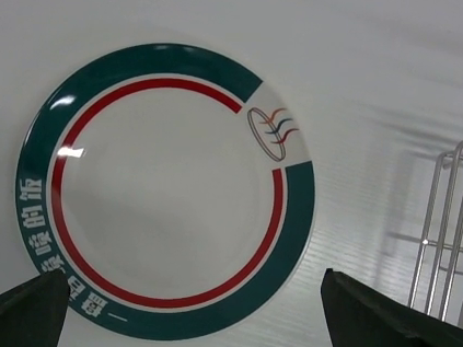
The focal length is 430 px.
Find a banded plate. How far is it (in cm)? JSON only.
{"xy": [165, 187], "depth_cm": 30.1}
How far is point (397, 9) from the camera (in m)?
0.313
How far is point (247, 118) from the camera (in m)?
0.300
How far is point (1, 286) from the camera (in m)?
0.296
